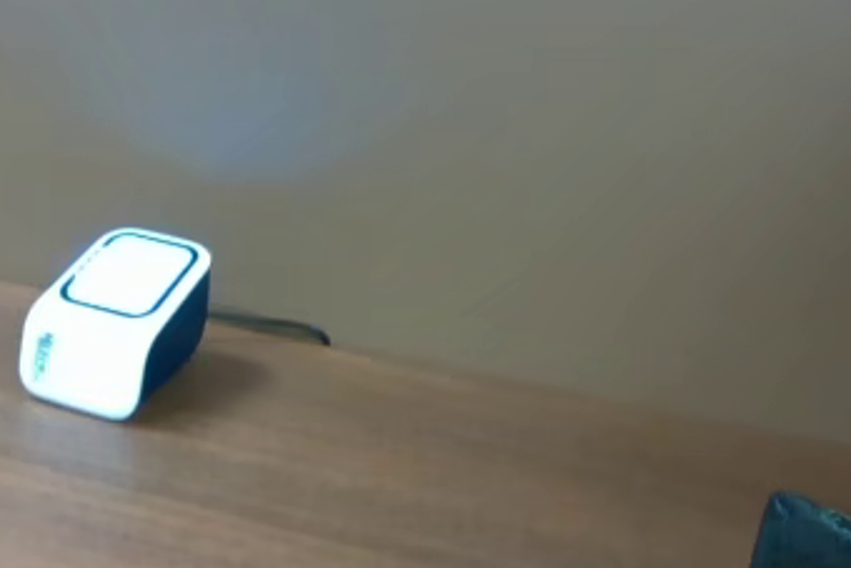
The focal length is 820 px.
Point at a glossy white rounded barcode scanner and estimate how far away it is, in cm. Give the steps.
Position in the image: (116, 319)
Opposite edges: (43, 399), (197, 245)
Span in the image = √((197 - 43)² + (399 - 245)²) = 218 px
Actual span ≈ 14.4 cm
Depth = focal length · actual span / span in the image = 820 · 14.4 / 218 = 54.2 cm
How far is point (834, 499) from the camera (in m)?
0.542
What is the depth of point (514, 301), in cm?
62.8
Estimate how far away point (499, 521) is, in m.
0.472
